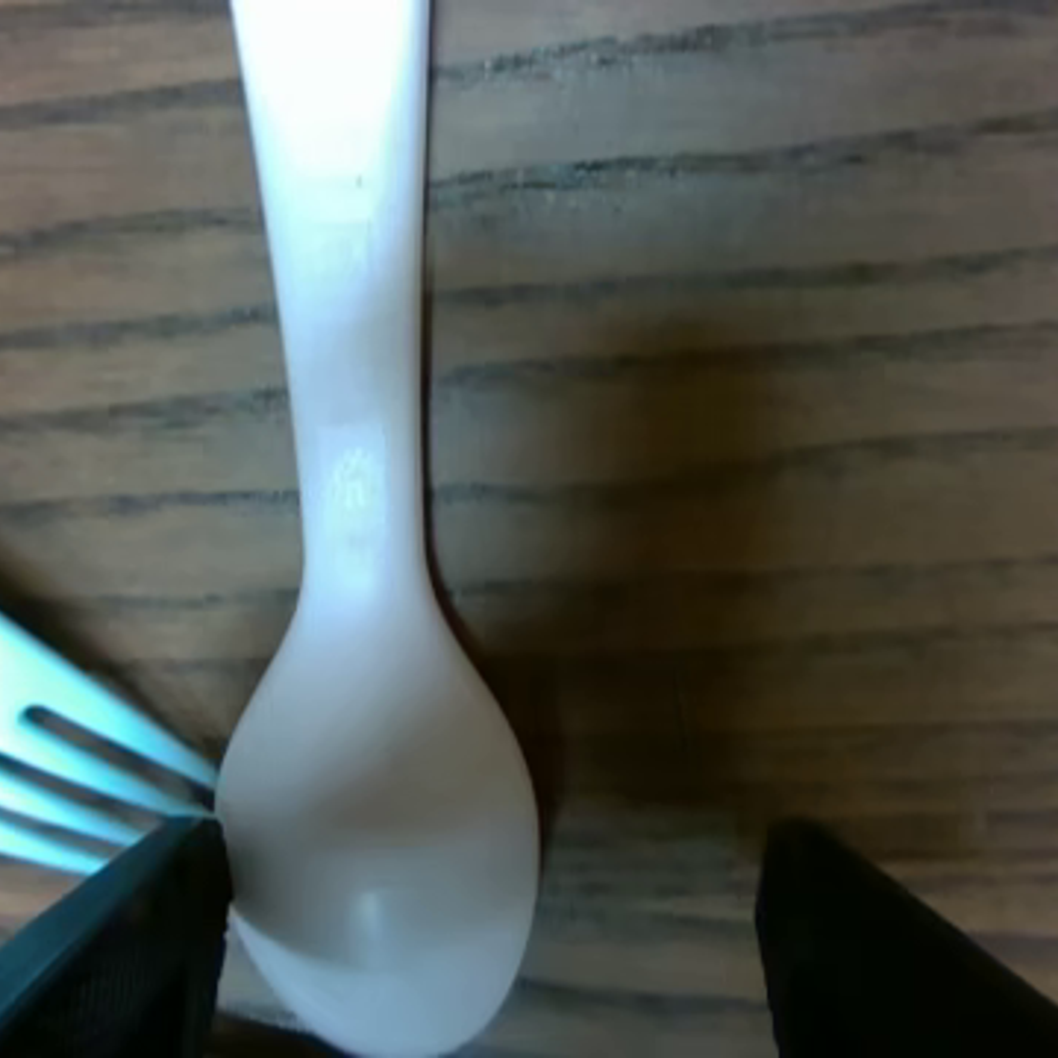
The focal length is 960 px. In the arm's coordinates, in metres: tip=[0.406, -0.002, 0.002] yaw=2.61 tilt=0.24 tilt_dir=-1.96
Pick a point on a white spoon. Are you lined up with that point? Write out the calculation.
White spoon: pixel (377, 806)
Spot straight below the gripper: (476, 852)
Offset right in the image ≈ -0.010 m
Offset up in the image ≈ 0.006 m
Image right, in the arm's axes = (cos(yaw), sin(yaw)) = (cos(2.61), sin(2.61)) = (-0.862, 0.507)
Image up, in the arm's axes = (-sin(yaw), cos(yaw)) = (-0.507, -0.862)
Move = offset right · image right + offset up · image up = -0.010 · (-0.862, 0.507) + 0.006 · (-0.507, -0.862) = (0.006, -0.010) m
Goal = tip + move = (0.406, -0.002) + (0.006, -0.010) = (0.412, -0.012) m
Length of the move = √(0.006² + (-0.010)²) = 0.012 m
Lined up (within 0.02 m)? 0.012 < 0.02, so yes
